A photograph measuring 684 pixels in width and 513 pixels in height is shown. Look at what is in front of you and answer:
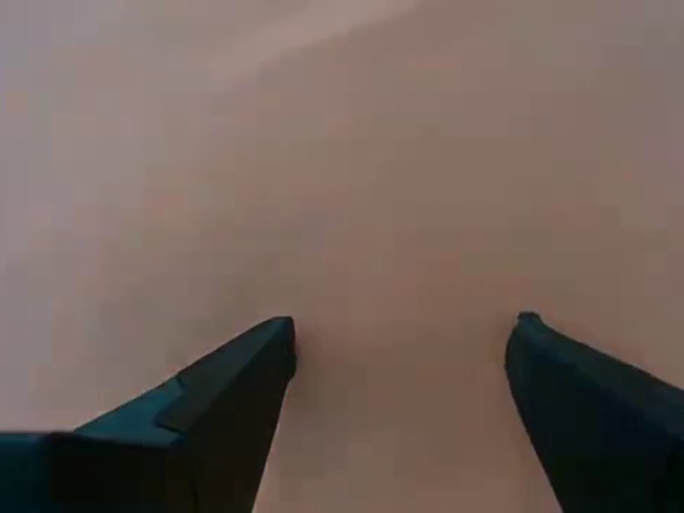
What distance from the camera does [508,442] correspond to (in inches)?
4.16

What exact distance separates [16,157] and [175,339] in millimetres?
57

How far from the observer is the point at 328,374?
10.9cm

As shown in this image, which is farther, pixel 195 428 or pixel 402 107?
pixel 402 107

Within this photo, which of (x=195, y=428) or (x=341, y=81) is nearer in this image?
(x=195, y=428)

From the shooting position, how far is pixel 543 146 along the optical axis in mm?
99

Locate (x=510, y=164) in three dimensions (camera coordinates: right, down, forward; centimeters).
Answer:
(3.7, -2.0, 10.0)

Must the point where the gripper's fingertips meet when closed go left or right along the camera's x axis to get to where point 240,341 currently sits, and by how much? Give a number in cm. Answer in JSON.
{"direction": "left", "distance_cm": 3.2}

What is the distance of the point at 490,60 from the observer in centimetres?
9.9

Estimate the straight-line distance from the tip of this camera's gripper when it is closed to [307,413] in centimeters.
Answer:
2.7

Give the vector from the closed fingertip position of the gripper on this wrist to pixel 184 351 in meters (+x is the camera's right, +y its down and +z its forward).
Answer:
(-0.050, 0.003, 0.002)

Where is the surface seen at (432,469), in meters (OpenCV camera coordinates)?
(0.021, 0.050, 0.107)

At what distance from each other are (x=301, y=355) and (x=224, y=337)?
0.019 metres

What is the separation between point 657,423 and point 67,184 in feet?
0.405

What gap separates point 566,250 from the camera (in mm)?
101

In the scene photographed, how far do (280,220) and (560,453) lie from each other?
73 millimetres

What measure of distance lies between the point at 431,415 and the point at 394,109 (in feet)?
0.230

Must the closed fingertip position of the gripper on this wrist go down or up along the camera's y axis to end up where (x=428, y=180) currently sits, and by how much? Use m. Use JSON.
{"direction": "up", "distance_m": 0.037}

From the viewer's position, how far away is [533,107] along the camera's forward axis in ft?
0.325

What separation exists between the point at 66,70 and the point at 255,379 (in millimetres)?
85

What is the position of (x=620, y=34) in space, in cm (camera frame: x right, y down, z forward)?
(5.9, -4.7, 9.6)

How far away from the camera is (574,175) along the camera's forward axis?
0.099 m

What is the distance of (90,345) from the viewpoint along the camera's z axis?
0.113 metres

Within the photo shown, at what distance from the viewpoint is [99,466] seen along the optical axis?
0.042 meters

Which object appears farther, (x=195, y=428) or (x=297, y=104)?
(x=297, y=104)
